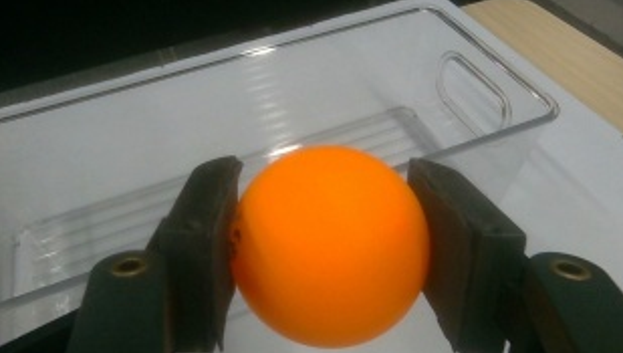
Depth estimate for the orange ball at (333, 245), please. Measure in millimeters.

68

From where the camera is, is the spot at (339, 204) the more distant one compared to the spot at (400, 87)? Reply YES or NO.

NO

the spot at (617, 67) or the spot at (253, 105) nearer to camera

spot at (253, 105)

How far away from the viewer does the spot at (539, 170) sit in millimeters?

263

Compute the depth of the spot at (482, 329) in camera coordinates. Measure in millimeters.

75

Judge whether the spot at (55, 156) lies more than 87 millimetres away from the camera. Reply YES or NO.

YES

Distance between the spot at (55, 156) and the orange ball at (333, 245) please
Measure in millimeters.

194

